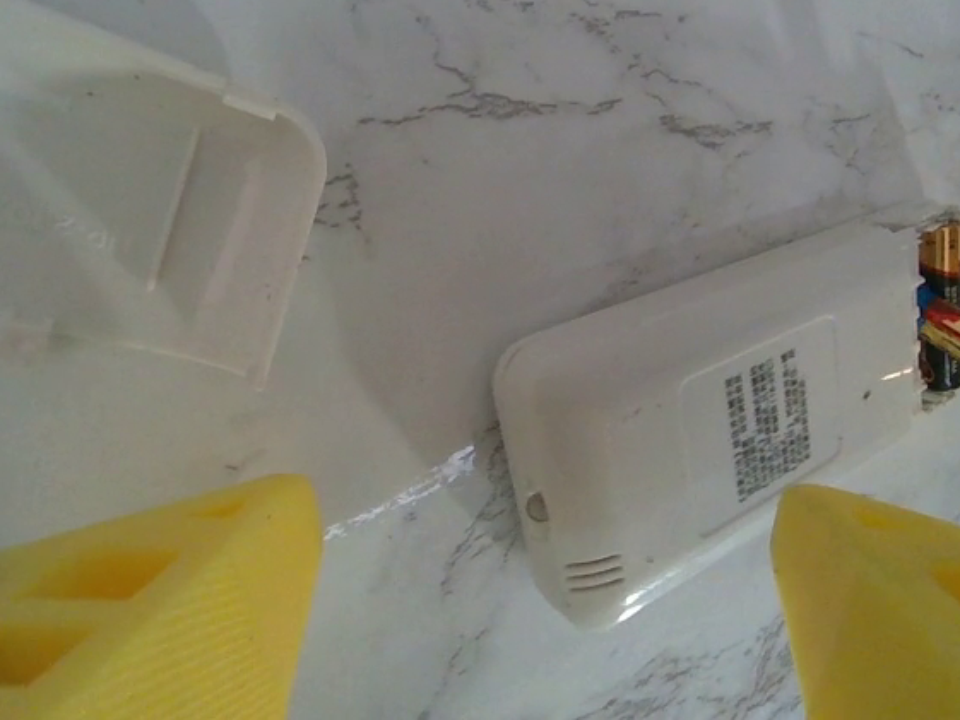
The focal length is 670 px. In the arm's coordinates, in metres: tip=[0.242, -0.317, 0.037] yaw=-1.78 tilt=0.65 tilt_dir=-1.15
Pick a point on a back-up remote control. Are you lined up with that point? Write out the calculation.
Back-up remote control: pixel (716, 430)
Going straight down, the gripper lands at: (471, 455)
Error right in the image ≈ 0.039 m
Error up in the image ≈ 0.003 m
Image right, in the arm's axes = (cos(yaw), sin(yaw)) = (cos(-1.78), sin(-1.78)) = (-0.208, -0.978)
Image up, in the arm's axes = (-sin(yaw), cos(yaw)) = (0.978, -0.208)
Move = error right × image right + error up × image up = 0.039 × (-0.208, -0.978) + 0.003 × (0.978, -0.208) = (-0.005, -0.039) m
New position = tip + move = (0.242, -0.317) + (-0.005, -0.039) = (0.237, -0.356) m
Length of the move = √((-0.005)² + (-0.039)²) = 0.039 m
Lined up (within 0.02 m)? 0.039 ≥ 0.02, so no
